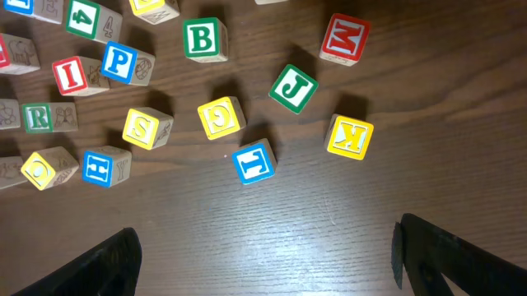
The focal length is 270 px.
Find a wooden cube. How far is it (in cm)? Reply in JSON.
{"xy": [19, 58], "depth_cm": 25.5}
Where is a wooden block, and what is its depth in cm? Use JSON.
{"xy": [50, 167], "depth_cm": 25.8}
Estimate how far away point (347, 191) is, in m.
0.25
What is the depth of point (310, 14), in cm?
23.1
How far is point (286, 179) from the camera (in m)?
0.26
